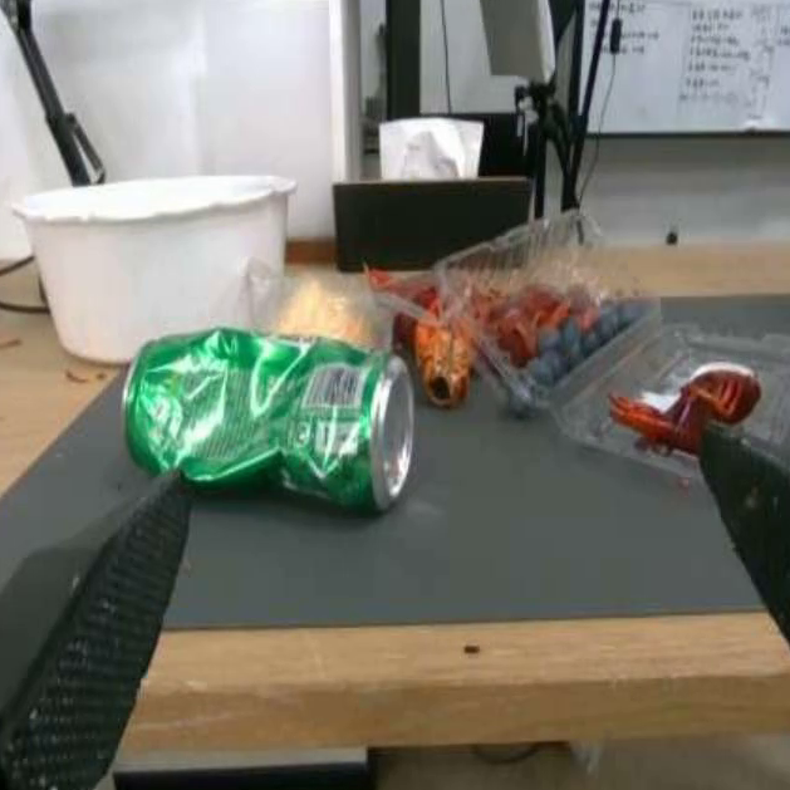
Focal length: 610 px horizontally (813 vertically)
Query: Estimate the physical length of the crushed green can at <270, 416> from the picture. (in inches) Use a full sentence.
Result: The longest side of the crushed green can at <270, 416> is approximately 6 inches.
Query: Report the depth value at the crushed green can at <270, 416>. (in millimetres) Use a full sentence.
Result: Relative to the camera, the crushed green can at <270, 416> sits at a depth of 299 millimetres.
